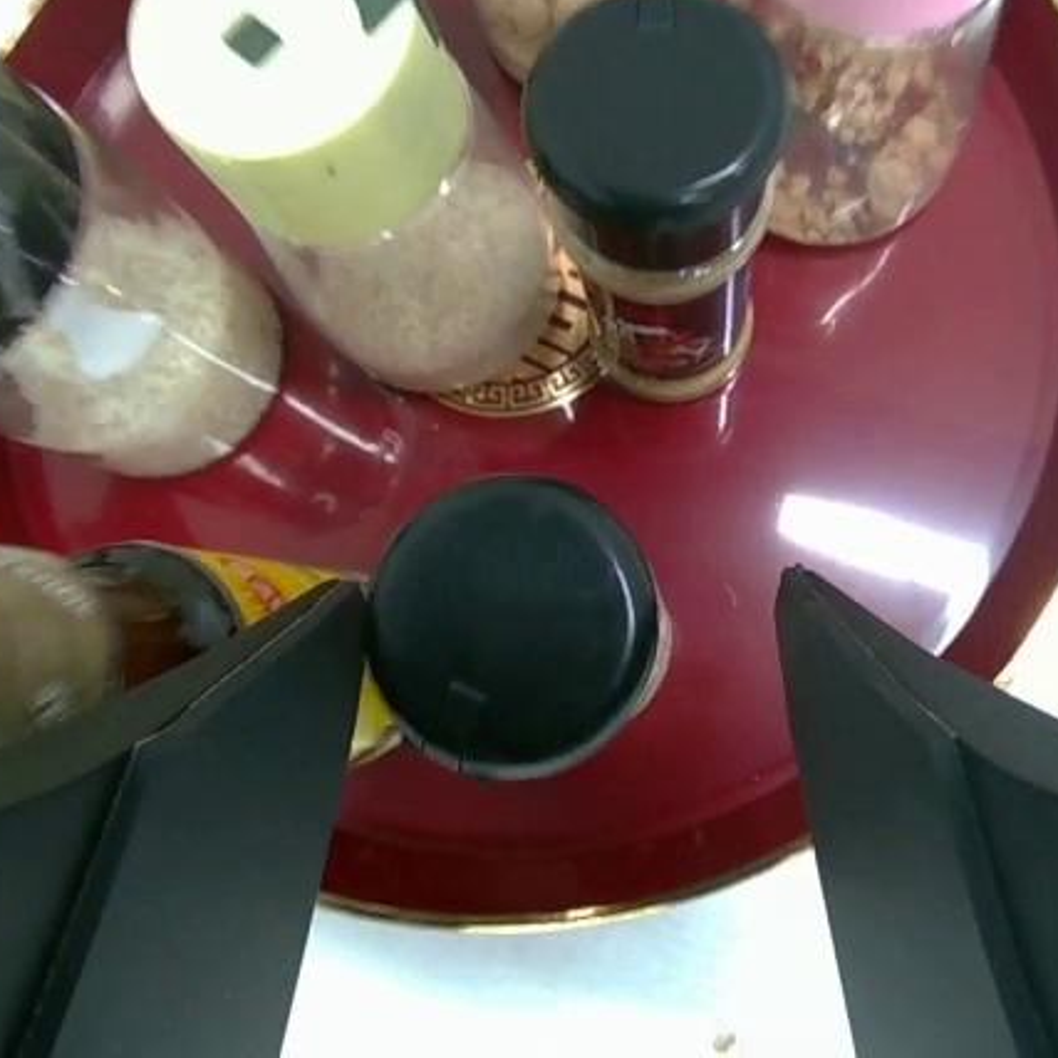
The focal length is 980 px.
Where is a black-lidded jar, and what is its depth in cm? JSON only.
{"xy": [655, 110], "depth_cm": 14.5}
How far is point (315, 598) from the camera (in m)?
0.134
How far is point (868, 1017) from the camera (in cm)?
10.2
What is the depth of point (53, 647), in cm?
10.2
